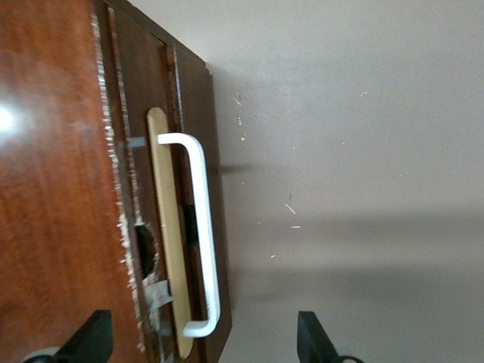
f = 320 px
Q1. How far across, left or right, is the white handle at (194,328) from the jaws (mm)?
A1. left: 15mm

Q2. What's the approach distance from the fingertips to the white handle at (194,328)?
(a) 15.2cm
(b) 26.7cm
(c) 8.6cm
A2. c

